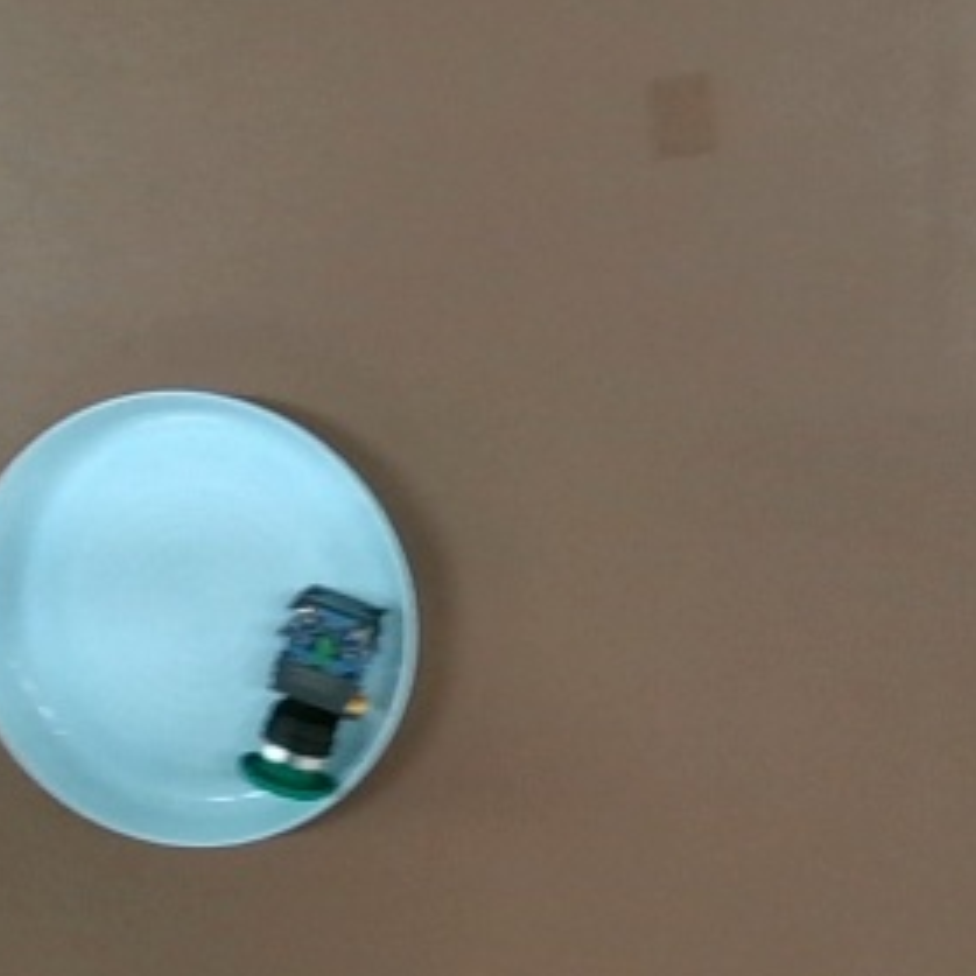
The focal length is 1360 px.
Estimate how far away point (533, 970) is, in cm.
55.9
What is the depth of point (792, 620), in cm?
53.0
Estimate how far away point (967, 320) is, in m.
0.509
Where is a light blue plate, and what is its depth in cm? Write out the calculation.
Position in the image: (145, 547)
Opposite edges: (188, 393), (188, 844)
Apparent size = 844 - 393 = 451 px
Real size ≈ 18.3 cm
Depth = focal length × real size / apparent size = 1360 × 18.3 / 451 = 55.2 cm
